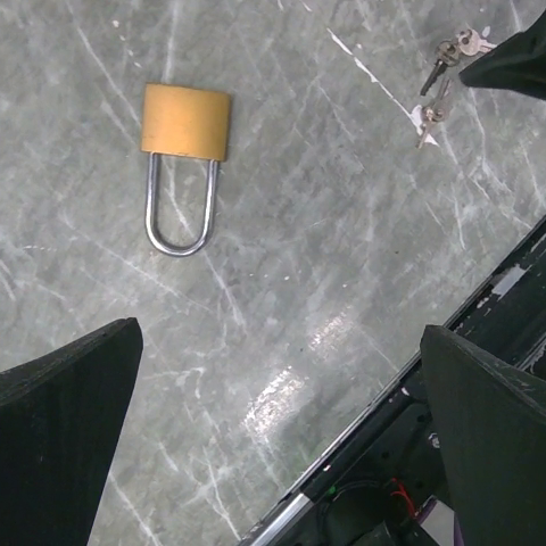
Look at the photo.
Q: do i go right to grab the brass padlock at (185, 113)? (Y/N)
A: N
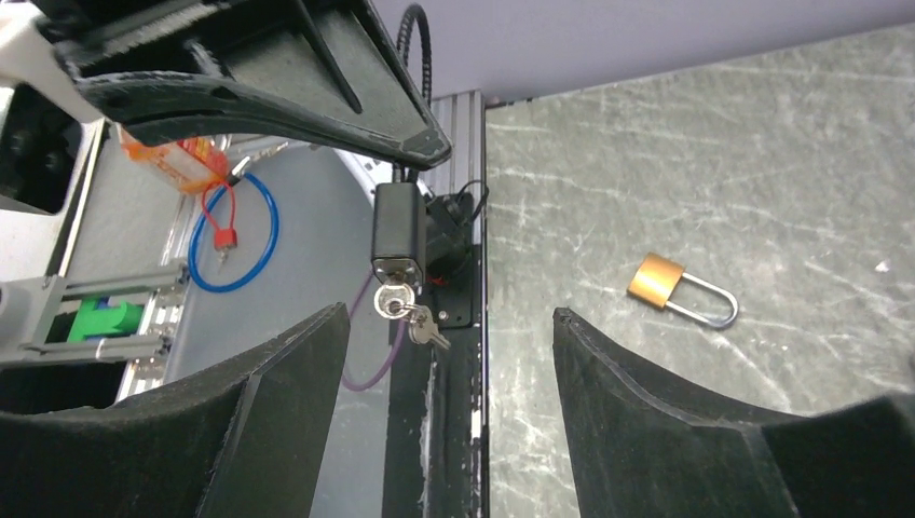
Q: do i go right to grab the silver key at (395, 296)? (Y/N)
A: N
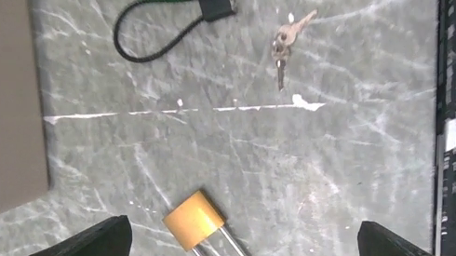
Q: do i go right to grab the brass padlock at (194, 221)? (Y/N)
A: N
